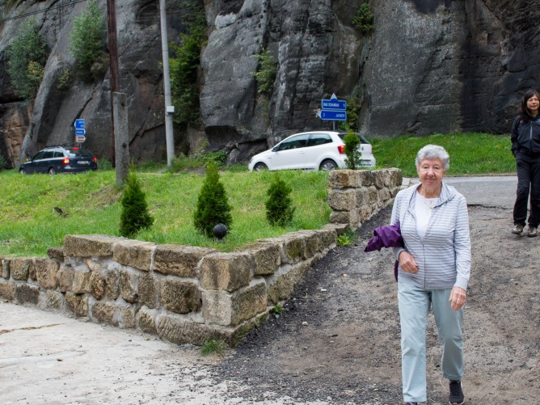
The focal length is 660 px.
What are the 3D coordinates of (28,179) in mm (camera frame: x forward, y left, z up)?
(17499, 6329, 616)

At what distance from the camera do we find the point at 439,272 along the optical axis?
4137mm

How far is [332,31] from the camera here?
76.8 ft

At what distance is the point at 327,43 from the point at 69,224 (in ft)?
47.9

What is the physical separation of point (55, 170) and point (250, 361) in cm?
2538

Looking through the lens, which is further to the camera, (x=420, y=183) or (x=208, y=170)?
(x=208, y=170)

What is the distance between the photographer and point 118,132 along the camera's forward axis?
1546cm

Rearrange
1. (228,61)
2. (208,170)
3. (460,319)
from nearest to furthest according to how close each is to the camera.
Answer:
(460,319) → (208,170) → (228,61)

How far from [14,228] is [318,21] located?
15071mm

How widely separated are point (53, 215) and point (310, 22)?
42.6 ft

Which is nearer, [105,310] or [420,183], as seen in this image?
[420,183]

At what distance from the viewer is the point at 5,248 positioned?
9.20 meters

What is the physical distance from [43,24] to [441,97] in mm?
24104

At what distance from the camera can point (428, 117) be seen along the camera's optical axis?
22014mm

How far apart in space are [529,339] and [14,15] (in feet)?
129

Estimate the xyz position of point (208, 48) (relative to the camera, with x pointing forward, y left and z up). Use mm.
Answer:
(27521, 2565, 6385)

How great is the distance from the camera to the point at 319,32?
23360 millimetres

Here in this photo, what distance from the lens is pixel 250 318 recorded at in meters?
6.03

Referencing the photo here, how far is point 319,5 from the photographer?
76.5ft

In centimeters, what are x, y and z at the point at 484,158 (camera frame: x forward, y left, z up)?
(1865, -611, 124)

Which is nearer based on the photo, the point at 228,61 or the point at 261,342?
the point at 261,342

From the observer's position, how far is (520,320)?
18.0 feet

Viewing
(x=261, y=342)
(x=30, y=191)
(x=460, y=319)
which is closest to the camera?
(x=460, y=319)
